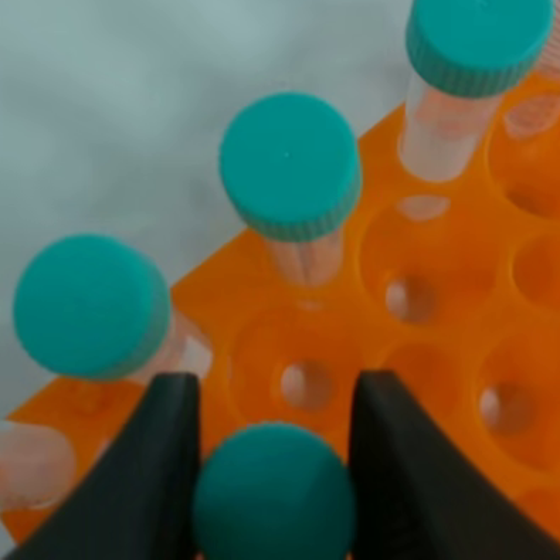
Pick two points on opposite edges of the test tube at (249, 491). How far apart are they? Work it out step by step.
Real size ≈ 1.8 cm
Endpoints: (194, 491), (352, 491)
Size in the image = 352 - 194 = 158 px
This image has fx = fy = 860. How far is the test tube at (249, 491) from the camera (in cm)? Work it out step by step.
Depth = focal length · real size / size in the image = 860 · 1.8 / 158 = 9.8 cm
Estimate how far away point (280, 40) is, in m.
0.256
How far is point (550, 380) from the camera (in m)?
0.196
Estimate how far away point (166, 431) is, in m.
0.101
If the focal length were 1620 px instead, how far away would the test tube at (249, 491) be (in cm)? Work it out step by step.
Depth = focal length · real size / size in the image = 1620 · 1.8 / 158 = 18.5 cm
